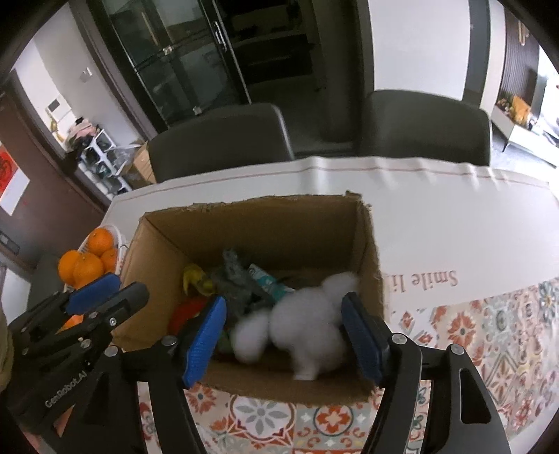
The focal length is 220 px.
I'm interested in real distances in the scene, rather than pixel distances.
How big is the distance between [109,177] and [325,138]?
5.820 ft

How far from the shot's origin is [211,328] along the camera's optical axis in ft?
0.298

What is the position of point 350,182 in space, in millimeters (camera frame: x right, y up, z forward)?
(120, 102, 360)

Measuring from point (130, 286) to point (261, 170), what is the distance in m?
0.358

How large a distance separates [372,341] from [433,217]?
1.029ft

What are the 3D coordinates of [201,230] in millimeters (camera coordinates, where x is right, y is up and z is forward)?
(-89, 11, 223)

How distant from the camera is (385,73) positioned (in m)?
0.759

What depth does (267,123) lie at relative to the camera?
0.376 meters

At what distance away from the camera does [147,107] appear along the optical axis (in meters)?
1.079

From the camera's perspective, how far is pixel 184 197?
438 millimetres

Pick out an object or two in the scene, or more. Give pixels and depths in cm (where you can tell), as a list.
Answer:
- red toy [185, 312]: 23.1 cm
- dark toy [232, 276]: 22.0 cm
- white plush [307, 328]: 17.9 cm
- box [279, 227]: 20.4 cm
- oranges [87, 262]

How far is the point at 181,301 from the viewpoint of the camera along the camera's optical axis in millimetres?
270

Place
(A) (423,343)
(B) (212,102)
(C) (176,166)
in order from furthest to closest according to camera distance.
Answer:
(B) (212,102)
(C) (176,166)
(A) (423,343)

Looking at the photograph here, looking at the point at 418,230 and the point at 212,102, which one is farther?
the point at 212,102

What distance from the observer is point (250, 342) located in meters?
0.183

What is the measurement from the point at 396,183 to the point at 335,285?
0.846ft

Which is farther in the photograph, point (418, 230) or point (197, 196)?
point (197, 196)

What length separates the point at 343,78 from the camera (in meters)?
1.014
